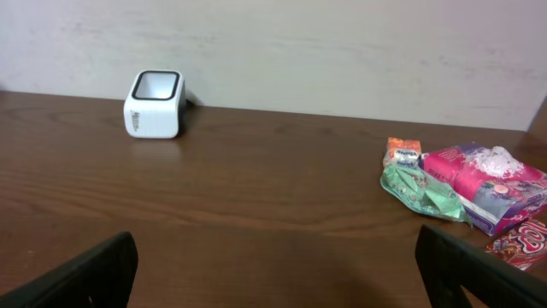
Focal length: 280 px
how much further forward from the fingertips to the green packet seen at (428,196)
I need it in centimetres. 20.9 centimetres.
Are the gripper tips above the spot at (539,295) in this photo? Yes.
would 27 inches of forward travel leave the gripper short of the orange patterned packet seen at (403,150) No.
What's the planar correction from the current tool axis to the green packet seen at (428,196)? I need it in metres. 0.188 metres right, then 0.114 metres down.
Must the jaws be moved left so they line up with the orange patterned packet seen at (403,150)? No.
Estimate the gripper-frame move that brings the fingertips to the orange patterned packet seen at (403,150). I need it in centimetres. 20.8 centimetres right, then 10.7 centimetres down, then 33.0 centimetres forward.
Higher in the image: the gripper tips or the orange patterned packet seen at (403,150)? The orange patterned packet seen at (403,150).
